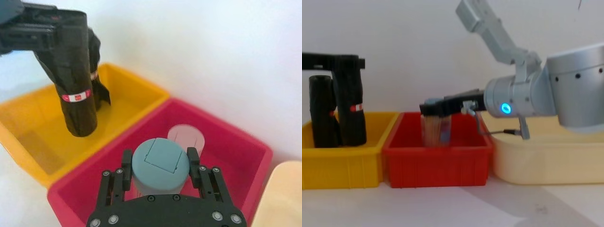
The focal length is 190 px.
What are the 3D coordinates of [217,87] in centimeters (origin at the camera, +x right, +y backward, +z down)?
(10.3, -28.8, -4.0)

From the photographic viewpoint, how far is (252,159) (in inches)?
10.99

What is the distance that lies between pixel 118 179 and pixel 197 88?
228mm

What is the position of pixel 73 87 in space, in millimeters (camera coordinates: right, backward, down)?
(-89, -217, -30)

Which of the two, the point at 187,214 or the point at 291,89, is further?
the point at 291,89

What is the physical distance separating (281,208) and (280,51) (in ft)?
0.719

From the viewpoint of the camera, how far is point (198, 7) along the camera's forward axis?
0.253 meters

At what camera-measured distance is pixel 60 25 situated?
0.171 metres

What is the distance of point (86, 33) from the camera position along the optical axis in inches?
7.57

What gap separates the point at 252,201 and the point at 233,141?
0.104 metres

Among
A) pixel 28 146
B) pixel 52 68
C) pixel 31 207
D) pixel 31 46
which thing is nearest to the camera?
pixel 31 46

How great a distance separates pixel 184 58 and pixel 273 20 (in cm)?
12.9

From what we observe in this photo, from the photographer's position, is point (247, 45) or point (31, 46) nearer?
point (31, 46)

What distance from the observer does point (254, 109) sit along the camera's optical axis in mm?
265

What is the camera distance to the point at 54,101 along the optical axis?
0.352 m

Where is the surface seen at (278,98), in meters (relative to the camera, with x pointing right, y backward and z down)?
(0.163, -0.237, -0.019)

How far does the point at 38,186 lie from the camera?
0.888 ft

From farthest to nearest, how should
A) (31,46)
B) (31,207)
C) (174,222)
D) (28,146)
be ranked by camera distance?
(28,146)
(31,207)
(31,46)
(174,222)

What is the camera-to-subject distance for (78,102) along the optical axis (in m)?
0.233

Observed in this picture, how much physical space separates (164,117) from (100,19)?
0.252 meters

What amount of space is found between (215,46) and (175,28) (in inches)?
2.84

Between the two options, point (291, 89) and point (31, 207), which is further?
point (31, 207)

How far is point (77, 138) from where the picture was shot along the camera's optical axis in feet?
1.100
